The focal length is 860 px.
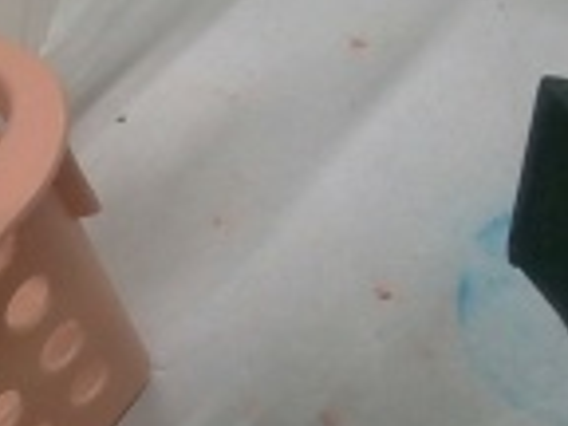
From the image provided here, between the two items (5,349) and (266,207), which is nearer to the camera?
(5,349)

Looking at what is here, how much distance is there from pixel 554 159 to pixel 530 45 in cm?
11.7

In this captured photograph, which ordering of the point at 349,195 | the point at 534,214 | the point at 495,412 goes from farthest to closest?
the point at 349,195, the point at 495,412, the point at 534,214

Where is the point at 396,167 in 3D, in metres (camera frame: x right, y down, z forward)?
(0.024, -0.010, 0.197)

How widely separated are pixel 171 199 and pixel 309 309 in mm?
45

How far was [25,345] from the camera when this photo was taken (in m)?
0.130

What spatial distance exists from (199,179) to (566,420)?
0.093m

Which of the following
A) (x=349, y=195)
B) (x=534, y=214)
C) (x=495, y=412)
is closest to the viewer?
(x=534, y=214)

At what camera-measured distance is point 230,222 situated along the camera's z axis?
0.195 metres

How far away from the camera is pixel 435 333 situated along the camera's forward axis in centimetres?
17.3

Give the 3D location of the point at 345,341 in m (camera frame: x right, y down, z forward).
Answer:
(0.011, 0.025, 0.175)

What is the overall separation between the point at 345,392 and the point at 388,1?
108mm

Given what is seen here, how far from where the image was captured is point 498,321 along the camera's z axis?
0.173 m

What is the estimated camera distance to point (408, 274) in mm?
181

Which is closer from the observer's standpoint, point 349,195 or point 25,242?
point 25,242

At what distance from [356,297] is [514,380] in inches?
1.31

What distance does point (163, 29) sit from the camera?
236 millimetres

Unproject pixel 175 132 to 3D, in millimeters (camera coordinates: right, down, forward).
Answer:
(-28, -20, 213)

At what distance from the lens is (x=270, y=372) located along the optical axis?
0.567 ft

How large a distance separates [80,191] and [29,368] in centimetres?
3.2

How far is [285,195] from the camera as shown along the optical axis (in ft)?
0.647

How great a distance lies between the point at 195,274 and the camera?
18.9 cm

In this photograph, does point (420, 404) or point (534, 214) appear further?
point (420, 404)
